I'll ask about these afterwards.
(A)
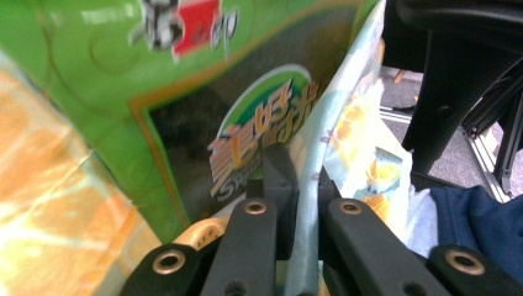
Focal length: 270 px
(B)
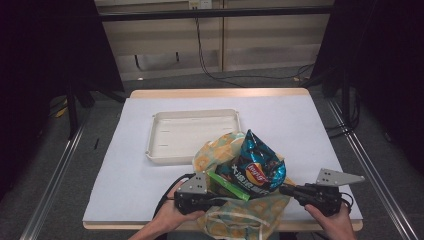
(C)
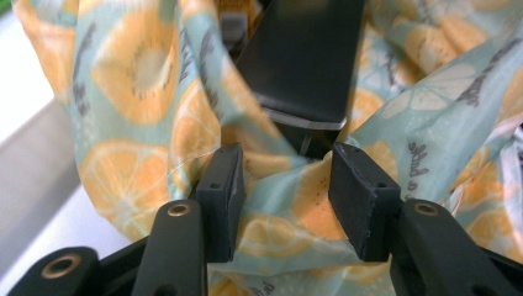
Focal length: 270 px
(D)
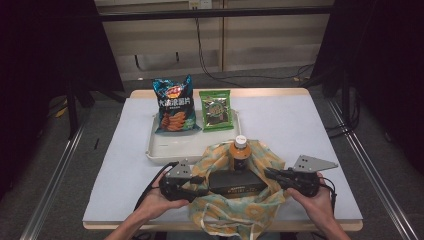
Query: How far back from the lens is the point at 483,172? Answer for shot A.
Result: I'd say 104.8 centimeters.
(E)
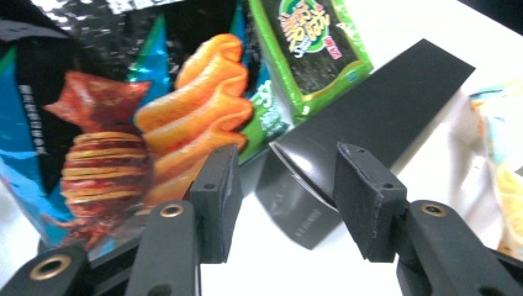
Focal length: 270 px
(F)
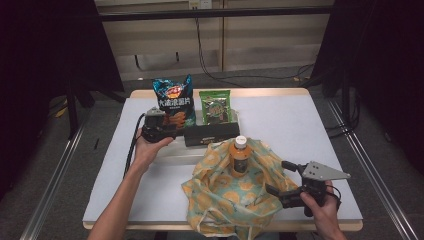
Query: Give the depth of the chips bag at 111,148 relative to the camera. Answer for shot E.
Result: Approximately 9.1 centimeters.
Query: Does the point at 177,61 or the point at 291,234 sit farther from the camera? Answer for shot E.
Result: The point at 291,234 is the more distant one.
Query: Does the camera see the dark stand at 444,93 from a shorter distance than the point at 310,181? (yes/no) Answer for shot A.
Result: no
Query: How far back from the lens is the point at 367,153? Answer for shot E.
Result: Looks like 9.1 centimeters.
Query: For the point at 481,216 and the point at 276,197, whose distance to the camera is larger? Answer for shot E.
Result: I think the point at 481,216.
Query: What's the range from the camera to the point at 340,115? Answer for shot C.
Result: I'd estimate 10.3 centimeters.
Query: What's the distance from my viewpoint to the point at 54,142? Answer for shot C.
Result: Looks like 12.5 centimeters.
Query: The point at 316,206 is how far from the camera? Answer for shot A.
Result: 8.2 centimeters from the camera.
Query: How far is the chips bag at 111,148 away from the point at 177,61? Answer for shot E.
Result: 3.8 centimeters
